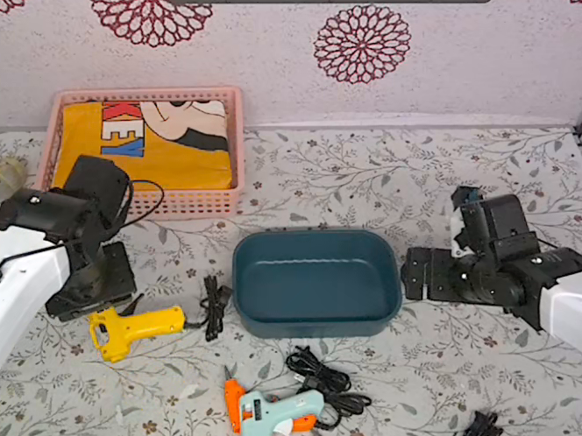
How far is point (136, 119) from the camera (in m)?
1.152
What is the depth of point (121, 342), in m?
0.796
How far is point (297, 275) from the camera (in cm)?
103.3
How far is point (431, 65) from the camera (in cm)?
119.2
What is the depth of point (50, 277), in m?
0.555
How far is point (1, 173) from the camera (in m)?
1.098
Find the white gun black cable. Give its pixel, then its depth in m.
(483, 428), 0.868 m
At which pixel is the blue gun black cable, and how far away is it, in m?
(335, 388), 0.891 m
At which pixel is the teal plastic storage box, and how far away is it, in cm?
(284, 283), 103.1 cm
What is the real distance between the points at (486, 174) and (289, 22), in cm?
45.0
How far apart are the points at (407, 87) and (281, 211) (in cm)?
34.9
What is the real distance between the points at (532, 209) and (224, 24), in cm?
61.9
